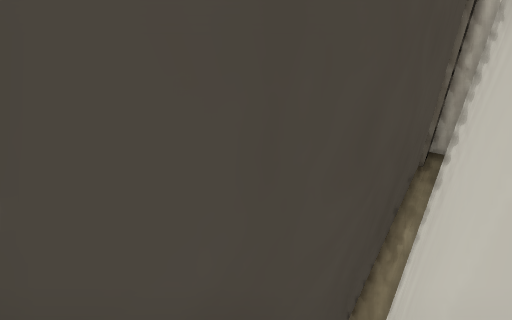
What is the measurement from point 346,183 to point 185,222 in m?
0.347

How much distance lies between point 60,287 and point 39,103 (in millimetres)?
88

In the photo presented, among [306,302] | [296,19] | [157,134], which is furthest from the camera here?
[306,302]

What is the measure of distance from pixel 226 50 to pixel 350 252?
662 millimetres

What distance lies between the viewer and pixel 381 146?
566mm

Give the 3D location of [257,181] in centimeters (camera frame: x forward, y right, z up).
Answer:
(20.9, 0.1, -2.0)

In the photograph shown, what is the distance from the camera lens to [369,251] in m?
0.943

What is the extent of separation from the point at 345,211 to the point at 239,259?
32.7 cm

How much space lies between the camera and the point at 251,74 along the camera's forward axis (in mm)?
167

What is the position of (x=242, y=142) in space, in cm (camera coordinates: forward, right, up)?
(17.9, -1.1, 1.4)

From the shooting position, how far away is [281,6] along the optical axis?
17.1cm

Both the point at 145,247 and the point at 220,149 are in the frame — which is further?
the point at 220,149

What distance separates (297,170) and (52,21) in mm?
227

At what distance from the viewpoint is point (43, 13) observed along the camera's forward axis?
82 millimetres

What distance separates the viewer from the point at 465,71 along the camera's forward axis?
142.8cm

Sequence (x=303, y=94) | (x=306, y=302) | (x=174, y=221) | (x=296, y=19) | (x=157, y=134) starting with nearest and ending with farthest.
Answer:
(x=157, y=134) < (x=174, y=221) < (x=296, y=19) < (x=303, y=94) < (x=306, y=302)

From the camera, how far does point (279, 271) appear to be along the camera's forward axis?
0.993ft

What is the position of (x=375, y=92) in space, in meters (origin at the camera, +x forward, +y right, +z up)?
(0.406, 0.217, 0.122)

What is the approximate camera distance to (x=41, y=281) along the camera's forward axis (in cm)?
10.3

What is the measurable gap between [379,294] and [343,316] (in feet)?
1.118

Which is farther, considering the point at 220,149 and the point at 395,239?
the point at 395,239

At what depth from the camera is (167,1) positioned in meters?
0.111

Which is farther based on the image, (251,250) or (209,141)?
(251,250)
